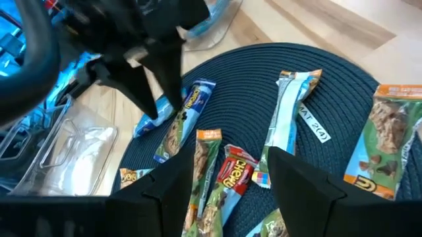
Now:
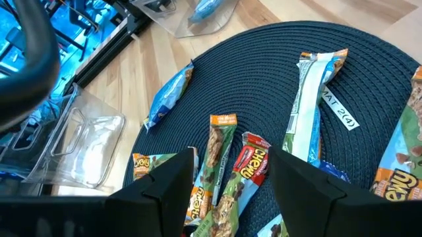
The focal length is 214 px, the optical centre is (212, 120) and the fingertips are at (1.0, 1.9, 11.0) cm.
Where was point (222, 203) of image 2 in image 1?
[206, 213]
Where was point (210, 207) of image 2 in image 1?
[195, 219]
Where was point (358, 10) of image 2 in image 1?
[344, 35]
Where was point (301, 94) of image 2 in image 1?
[278, 109]
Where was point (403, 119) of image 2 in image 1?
[365, 131]
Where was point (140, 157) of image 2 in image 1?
[127, 171]
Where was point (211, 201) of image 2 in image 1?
[197, 214]
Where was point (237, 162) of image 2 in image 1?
[220, 173]
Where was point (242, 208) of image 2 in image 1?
[225, 218]
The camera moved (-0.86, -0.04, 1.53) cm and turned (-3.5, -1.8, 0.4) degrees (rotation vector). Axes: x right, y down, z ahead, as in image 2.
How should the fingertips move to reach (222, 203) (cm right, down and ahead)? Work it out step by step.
Match in image 1: (206, 213)
Lens distortion: small
Corrected for the turn = (206, 213) rotated by (3.5, 1.8, -0.4) degrees = (213, 198)
Shift in x = 213 - 222 = -9 px, too small to triangulate
Depth: about 19.2 cm
Right of the camera = (x - centre x) * depth / focal length = (222 - 212) * 19.2 / 214 = 0.9 cm
Down from the camera = (y - centre y) * depth / focal length = (203 - 120) * 19.2 / 214 = 7.4 cm
From the fingertips = (right, down, depth) - fingertips = (0.9, 7.4, 19.2) - (1.0, 1.9, 11.0) = (-0.1, 5.5, 8.2) cm
Would closing now pinch that exact spot? no
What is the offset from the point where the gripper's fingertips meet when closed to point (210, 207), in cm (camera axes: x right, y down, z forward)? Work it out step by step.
Match in image 1: (195, 219)
Lens distortion: small
Corrected for the turn = (195, 219) rotated by (3.5, 1.8, -0.4) degrees = (203, 203)
Shift in x = 203 - 210 = -7 px, too small to triangulate
Depth: about 21.1 cm
Right of the camera = (x - centre x) * depth / focal length = (210 - 212) * 21.1 / 214 = -0.2 cm
Down from the camera = (y - centre y) * depth / focal length = (207 - 120) * 21.1 / 214 = 8.6 cm
From the fingertips = (right, down, depth) - fingertips = (-0.2, 8.6, 21.1) - (1.0, 1.9, 11.0) = (-1.2, 6.7, 10.1) cm
Would closing now pinch that exact spot? no
